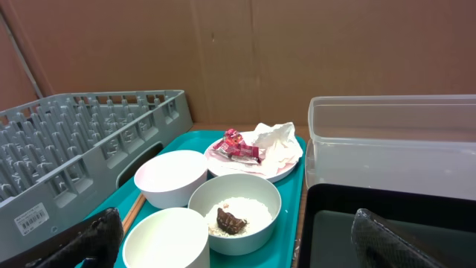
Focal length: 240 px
<question>Relative to the gripper's fingertips, which is farther away, the plate located at x=213, y=166 or the rice located at x=247, y=208?</question>
<answer>the plate</answer>
<question>Looking at the frame, which way is the plate located at x=213, y=166 from the black tray located at x=436, y=218, up or down?</question>
<answer>up</answer>
<question>Lateral avoidance of the black tray located at x=436, y=218: which direction should the gripper move?</question>
<answer>left</answer>
<question>In camera depth, does carrying the black tray located at x=436, y=218 to the plate located at x=213, y=166 take it farther from the lens or closer to the lens?</question>
<answer>farther</answer>
